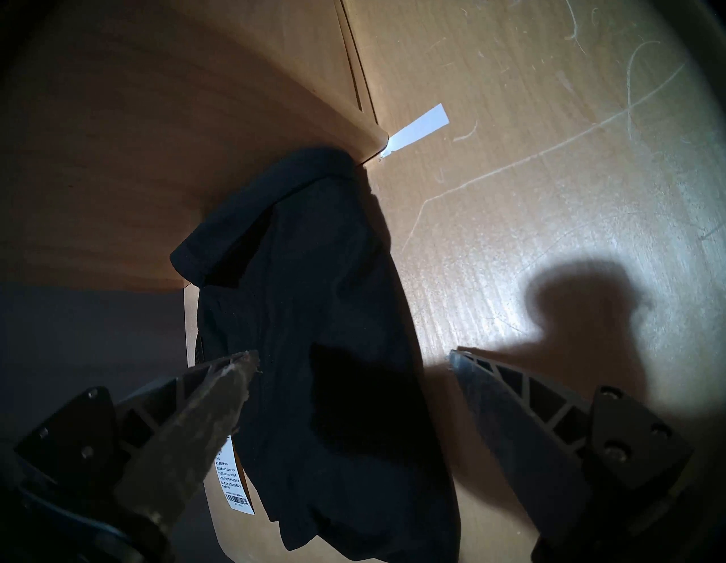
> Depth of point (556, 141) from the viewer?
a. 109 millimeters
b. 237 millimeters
a
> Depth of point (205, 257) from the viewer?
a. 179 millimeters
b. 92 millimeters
a
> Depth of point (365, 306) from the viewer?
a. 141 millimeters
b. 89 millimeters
a
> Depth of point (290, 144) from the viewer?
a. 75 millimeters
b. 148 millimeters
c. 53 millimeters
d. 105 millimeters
b
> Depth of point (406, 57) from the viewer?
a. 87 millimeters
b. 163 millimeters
b
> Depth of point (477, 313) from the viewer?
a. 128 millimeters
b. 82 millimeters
a
